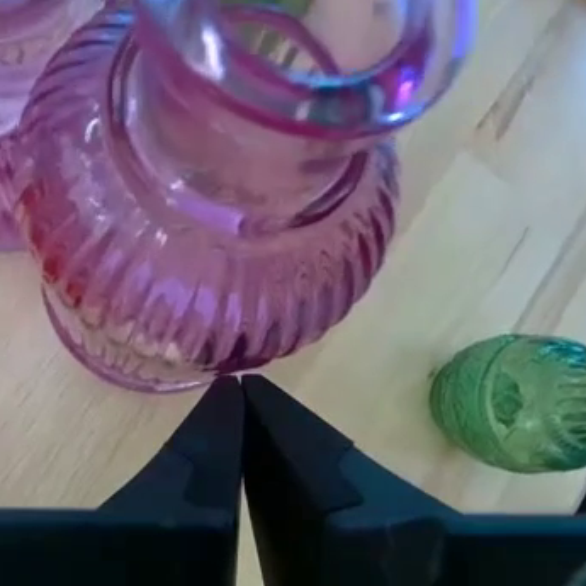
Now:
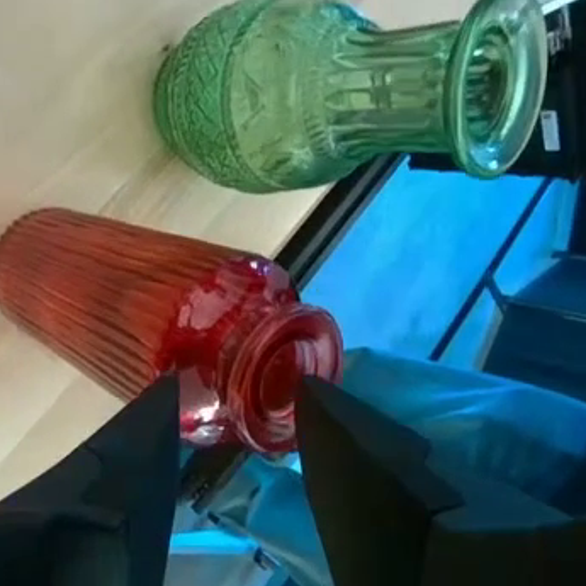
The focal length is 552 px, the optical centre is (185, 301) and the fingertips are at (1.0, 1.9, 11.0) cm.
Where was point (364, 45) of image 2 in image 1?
[580, 373]
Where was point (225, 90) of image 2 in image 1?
[482, 403]
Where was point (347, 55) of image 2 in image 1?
[570, 380]
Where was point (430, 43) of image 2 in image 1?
out of view
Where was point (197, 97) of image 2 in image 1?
[463, 407]
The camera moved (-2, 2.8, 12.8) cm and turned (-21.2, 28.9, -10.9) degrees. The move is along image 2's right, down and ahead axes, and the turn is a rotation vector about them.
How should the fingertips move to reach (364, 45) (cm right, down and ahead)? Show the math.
Same point in image 1: (580, 373)
Lens distortion: small
Without the rotation = (580, 373) rotated by (21.2, -28.9, 10.9) degrees = (251, 206)
Disparity in y = 206 - 45 = 161 px
Pixels from centre = 206 - 301 = -95 px
Depth = (focal length · move down - pixels from centre · move ahead) / disparity = (552 · 2.8 - (-95) · 12.8) / 161 = (1545.6 - (-1216)) / 161 = 2761.6 / 161 = 17.2 cm
Right of the camera = (x - centre x) · depth / focal length = (364 - 185) · 17.2 / 552 = 5.6 cm
Down from the camera = (y - centre y) · depth / focal length = (45 - 301) · 17.2 / 552 = -8.0 cm
Offset = (right, down, depth) - fingertips = (5.6, -8.0, 17.2) - (1.0, 1.9, 11.0) = (4.6, -9.9, 6.2) cm
If I closed now, would that point be between the fingertips? no
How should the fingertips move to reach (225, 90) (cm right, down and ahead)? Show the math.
Same point in image 1: (482, 403)
Lens distortion: small
Without the rotation = (482, 403) rotated by (21.2, -28.9, 10.9) degrees = (174, 216)
Disparity in y = 216 - 90 = 126 px
Pixels from centre = 216 - 301 = -85 px
Depth = (focal length · move down - pixels from centre · move ahead) / disparity = (552 · 2.8 - (-85) · 12.8) / 126 = (1545.6 - (-1088)) / 126 = 2633.6 / 126 = 20.9 cm
Right of the camera = (x - centre x) · depth / focal length = (225 - 185) · 20.9 / 552 = 1.5 cm
Down from the camera = (y - centre y) · depth / focal length = (90 - 301) · 20.9 / 552 = -8.0 cm
Offset = (right, down, depth) - fingertips = (1.5, -8.0, 20.9) - (1.0, 1.9, 11.0) = (0.5, -9.9, 9.9) cm
If I closed now, would that point be between the fingertips? no
